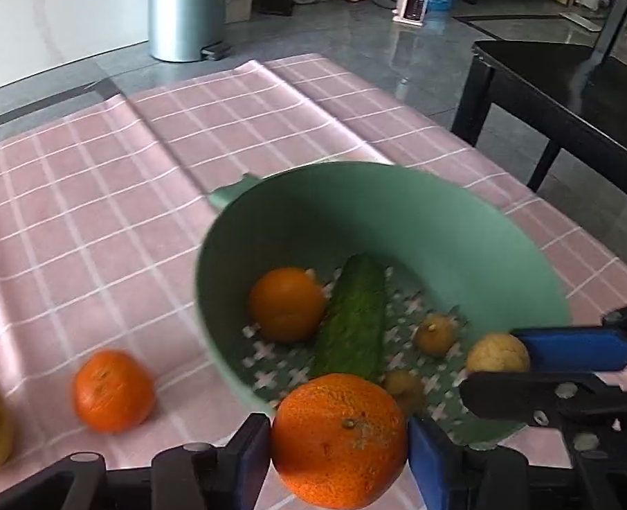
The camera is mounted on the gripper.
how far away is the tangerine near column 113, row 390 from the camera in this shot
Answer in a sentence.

The z-distance from the camera to the tangerine near column 113, row 390 is 25 centimeters.

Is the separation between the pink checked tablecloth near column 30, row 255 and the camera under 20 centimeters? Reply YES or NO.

NO

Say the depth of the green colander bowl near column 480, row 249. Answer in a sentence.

The green colander bowl near column 480, row 249 appears at a camera distance of 32 centimeters.

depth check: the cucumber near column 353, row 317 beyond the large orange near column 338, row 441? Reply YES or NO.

YES

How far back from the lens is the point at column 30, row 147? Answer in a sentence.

From the look of it, the point at column 30, row 147 is 44 centimeters from the camera.

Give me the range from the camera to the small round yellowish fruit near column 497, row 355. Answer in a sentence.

Measured from the camera, the small round yellowish fruit near column 497, row 355 is 18 centimeters away.

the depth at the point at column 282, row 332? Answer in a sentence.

In camera coordinates, the point at column 282, row 332 has a depth of 30 centimeters.

